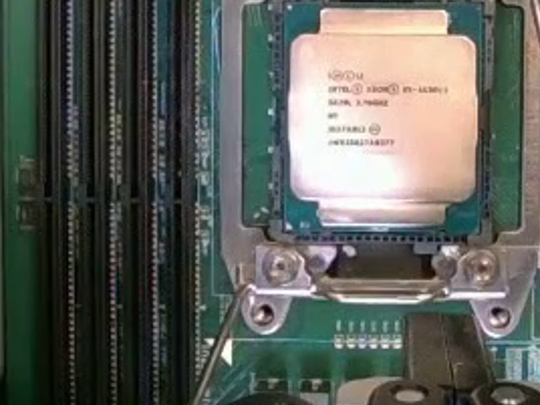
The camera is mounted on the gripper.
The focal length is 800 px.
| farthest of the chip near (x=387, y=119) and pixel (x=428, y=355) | chip near (x=387, y=119) |
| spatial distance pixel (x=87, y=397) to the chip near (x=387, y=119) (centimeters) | 9.9 |
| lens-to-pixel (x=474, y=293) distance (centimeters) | 18.3 |
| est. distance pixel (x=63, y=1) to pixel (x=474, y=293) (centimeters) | 11.8 |
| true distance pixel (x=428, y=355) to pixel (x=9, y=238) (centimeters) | 11.4 |
